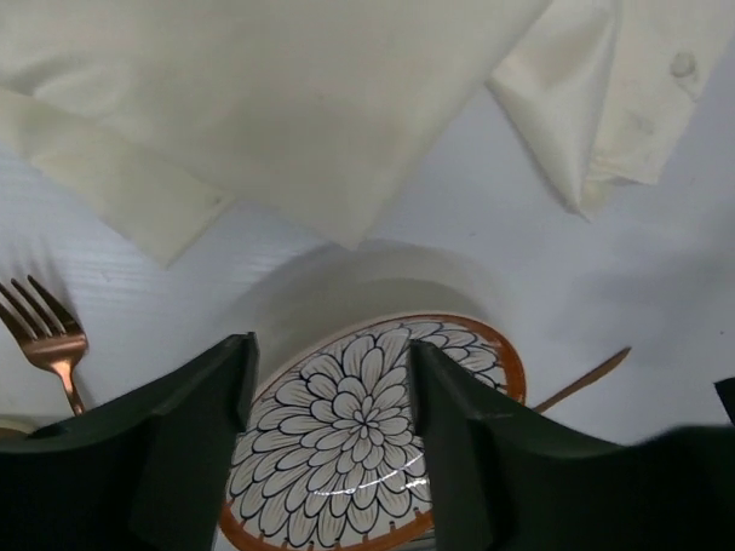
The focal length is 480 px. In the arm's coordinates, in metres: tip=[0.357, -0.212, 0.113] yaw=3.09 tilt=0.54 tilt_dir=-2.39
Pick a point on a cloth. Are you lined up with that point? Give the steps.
Cloth: at (166, 109)
Where the gripper would land: (257, 239)
Offset right in the picture: about -0.032 m
Offset up in the picture: about 0.061 m
Picture right, in the arm's axes = (cos(yaw), sin(yaw)) = (cos(3.09), sin(3.09)) = (-0.999, 0.052)
Picture up, in the arm's axes = (-sin(yaw), cos(yaw)) = (-0.052, -0.999)
Move = offset right * picture right + offset up * picture up = -0.032 * (-0.999, 0.052) + 0.061 * (-0.052, -0.999) = (0.029, -0.063) m
New position = tip + move = (0.357, -0.212) + (0.029, -0.063) = (0.386, -0.275) m
Distance to move = sqrt(0.029^2 + (-0.063)^2) = 0.069 m
Lined up (within 0.02 m)? 0.069 >= 0.02, so no
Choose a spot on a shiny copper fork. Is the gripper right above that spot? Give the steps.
Shiny copper fork: at (52, 342)
Where the gripper would land: (257, 239)
Offset right in the picture: about -0.097 m
Offset up in the picture: about -0.036 m
Picture right, in the arm's axes = (cos(yaw), sin(yaw)) = (cos(3.09), sin(3.09)) = (-0.999, 0.052)
Picture up, in the arm's axes = (-sin(yaw), cos(yaw)) = (-0.052, -0.999)
Move = offset right * picture right + offset up * picture up = -0.097 * (-0.999, 0.052) + (-0.036) * (-0.052, -0.999) = (0.099, 0.031) m
New position = tip + move = (0.357, -0.212) + (0.099, 0.031) = (0.456, -0.181) m
Distance to move = sqrt(0.099^2 + 0.031^2) = 0.104 m
Lined up (within 0.02 m)? 0.104 >= 0.02, so no
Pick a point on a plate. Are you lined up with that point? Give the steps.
Plate: at (327, 489)
Where the gripper would land: (257, 239)
Offset right in the picture: about 0.032 m
Offset up in the picture: about -0.189 m
Picture right, in the arm's axes = (cos(yaw), sin(yaw)) = (cos(3.09), sin(3.09)) = (-0.999, 0.052)
Picture up, in the arm's axes = (-sin(yaw), cos(yaw)) = (-0.052, -0.999)
Move = offset right * picture right + offset up * picture up = 0.032 * (-0.999, 0.052) + (-0.189) * (-0.052, -0.999) = (-0.022, 0.190) m
New position = tip + move = (0.357, -0.212) + (-0.022, 0.190) = (0.335, -0.022) m
Distance to move = sqrt((-0.022)^2 + 0.190^2) = 0.191 m
Lined up (within 0.02 m)? 0.191 >= 0.02, so no
